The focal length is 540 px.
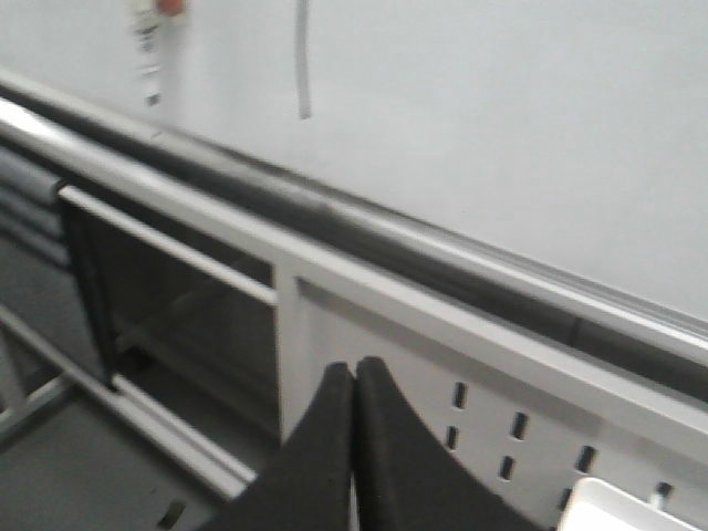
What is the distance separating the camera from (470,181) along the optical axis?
0.860ft

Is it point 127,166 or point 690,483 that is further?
point 127,166

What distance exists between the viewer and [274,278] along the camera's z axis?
39.7cm

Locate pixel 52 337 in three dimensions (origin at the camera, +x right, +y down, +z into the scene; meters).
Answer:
(-0.428, 0.117, 0.765)

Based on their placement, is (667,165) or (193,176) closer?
(667,165)

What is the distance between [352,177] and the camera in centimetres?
30.5

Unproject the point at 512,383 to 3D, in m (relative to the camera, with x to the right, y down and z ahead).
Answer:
(0.089, 0.075, 0.315)

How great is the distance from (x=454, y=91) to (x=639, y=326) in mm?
133

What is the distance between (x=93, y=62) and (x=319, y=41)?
223 millimetres

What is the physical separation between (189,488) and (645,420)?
1.027m

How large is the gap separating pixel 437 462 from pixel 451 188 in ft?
0.681

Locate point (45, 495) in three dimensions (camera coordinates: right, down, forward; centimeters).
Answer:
(-61.5, 47.4, 107.4)

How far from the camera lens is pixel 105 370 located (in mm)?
703

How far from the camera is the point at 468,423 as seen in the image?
0.354 m

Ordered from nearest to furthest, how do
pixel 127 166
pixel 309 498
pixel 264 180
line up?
1. pixel 309 498
2. pixel 264 180
3. pixel 127 166

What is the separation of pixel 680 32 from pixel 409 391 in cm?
26.4

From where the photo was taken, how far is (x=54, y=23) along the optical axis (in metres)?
0.419

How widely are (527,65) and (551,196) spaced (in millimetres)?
57

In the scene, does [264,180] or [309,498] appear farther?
[264,180]

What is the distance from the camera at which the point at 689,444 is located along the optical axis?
25.3 centimetres

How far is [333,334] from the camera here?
0.393 metres

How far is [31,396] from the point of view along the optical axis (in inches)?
45.57

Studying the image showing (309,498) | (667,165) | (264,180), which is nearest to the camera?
(309,498)
